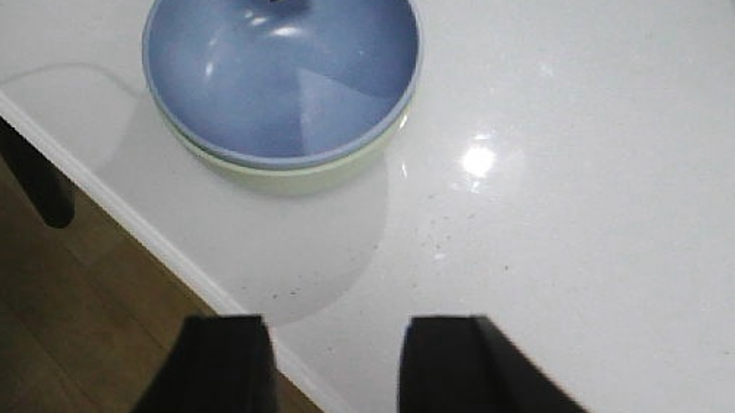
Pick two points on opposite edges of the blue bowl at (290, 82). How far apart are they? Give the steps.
True size ≈ 13.2 cm
Edge pixels: (146, 70), (417, 35)
Apparent size = √((417 - 146)² + (70 - 35)²) = 273 px
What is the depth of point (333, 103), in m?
0.392
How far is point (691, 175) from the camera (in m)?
0.385
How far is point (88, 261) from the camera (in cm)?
125.4
